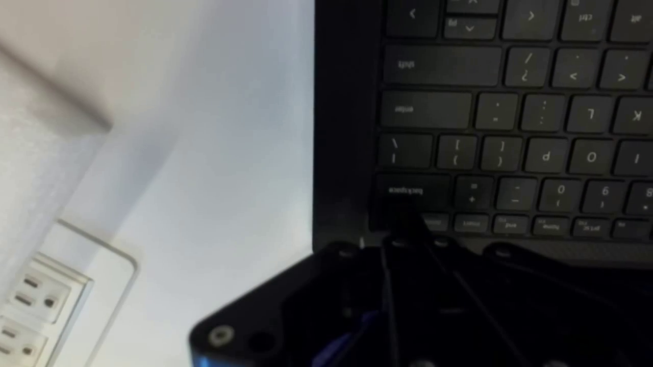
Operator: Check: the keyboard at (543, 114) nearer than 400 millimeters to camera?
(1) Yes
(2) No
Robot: 1
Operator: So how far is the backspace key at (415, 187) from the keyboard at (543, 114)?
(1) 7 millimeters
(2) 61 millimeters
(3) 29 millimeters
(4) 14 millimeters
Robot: 2
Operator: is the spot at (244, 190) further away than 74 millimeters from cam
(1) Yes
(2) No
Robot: 1
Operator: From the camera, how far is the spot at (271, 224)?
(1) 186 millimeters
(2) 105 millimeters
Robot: 1
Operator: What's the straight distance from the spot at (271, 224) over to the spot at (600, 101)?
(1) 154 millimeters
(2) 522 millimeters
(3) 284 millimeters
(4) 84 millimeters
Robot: 1
